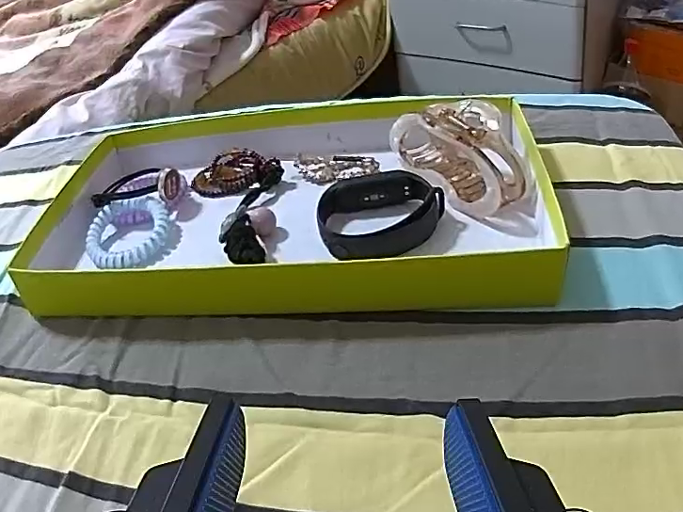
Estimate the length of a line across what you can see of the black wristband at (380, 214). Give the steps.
True size: about 6.9 cm
Edge pixels: (317, 224), (443, 206)
Size in the image = sqrt((443 - 317)^2 + (224 - 206)^2) = 127 px
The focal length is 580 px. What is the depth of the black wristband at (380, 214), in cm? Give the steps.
Depth = focal length * true size / size in the image = 580 * 6.9 / 127 = 31.5 cm
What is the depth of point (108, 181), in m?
0.372
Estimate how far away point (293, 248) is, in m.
0.298
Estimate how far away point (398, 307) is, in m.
0.255
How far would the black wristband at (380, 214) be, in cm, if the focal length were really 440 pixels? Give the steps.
Depth = focal length * true size / size in the image = 440 * 6.9 / 127 = 23.9 cm
